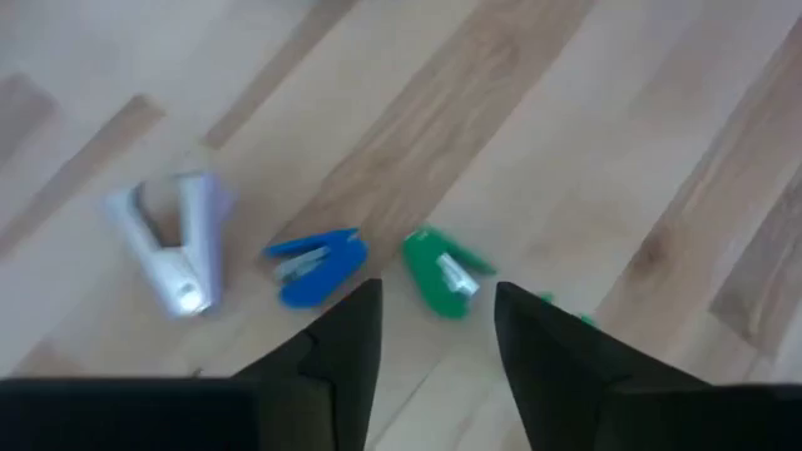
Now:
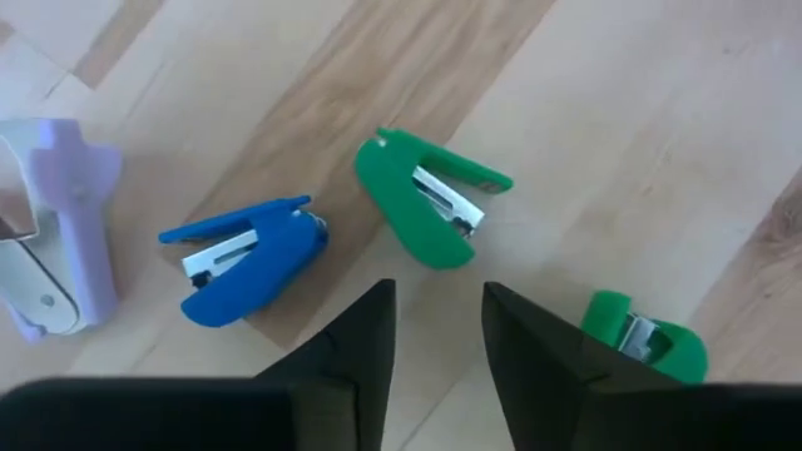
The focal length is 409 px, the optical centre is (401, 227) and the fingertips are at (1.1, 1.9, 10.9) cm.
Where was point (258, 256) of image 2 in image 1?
[327, 264]
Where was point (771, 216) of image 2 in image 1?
[641, 249]
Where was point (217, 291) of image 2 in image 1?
[299, 285]
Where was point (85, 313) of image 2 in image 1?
[210, 297]
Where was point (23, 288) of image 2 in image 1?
[173, 280]
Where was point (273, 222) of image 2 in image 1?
[337, 242]
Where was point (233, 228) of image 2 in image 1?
[312, 245]
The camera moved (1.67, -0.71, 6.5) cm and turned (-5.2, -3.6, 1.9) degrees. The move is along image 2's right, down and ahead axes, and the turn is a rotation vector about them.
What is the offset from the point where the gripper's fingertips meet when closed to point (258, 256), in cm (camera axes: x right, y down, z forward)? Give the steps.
Match in image 1: (327, 264)
Lens distortion: small
With the camera's turn undone = (327, 264) rotated by (5.2, 3.6, -1.9) degrees = (354, 229)
Disparity in x = 354 - 258 = 96 px
Pixels from centre = 354 - 401 = -47 px
Depth = (focal length × move right - pixels from centre × move ahead) / disparity = (409 × 1.67 - (-47) × 6.5) / 96 = (683.03 - (-305.5)) / 96 = 988.53 / 96 = 10.3 cm
Right of the camera = (x - centre x) × depth / focal length = (258 - 401) × 10.3 / 409 = -3.6 cm
Down from the camera = (y - centre y) × depth / focal length = (256 - 227) × 10.3 / 409 = 0.7 cm
From the fingertips = (right, down, depth) - fingertips = (-3.6, 0.7, 10.3) - (1.1, 1.9, 10.9) = (-4.7, -1.2, -0.6) cm
Is that point where the fingertips would close? maybe
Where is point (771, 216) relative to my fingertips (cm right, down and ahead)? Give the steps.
Match in image 1: (641, 249)
Lens distortion: small
With the camera's turn undone = (641, 249) rotated by (5.2, 3.6, -1.9) degrees = (677, 203)
Disparity in x = 677 - 771 = -94 px
Pixels from centre = 677 - 401 = 276 px
Depth = (focal length × move right - pixels from centre × move ahead) / disparity = (409 × 1.67 - 276 × 6.5) / (-94) = (683.03 - 1794) / (-94) = -1110.97 / (-94) = 11.8 cm
Right of the camera = (x - centre x) × depth / focal length = (771 - 401) × 11.8 / 409 = 10.7 cm
Down from the camera = (y - centre y) × depth / focal length = (216 - 227) × 11.8 / 409 = -0.3 cm
From the fingertips = (right, down, depth) - fingertips = (10.7, -0.3, 11.8) - (1.1, 1.9, 10.9) = (9.6, -2.2, 0.9) cm
Is that point where the fingertips would close? no
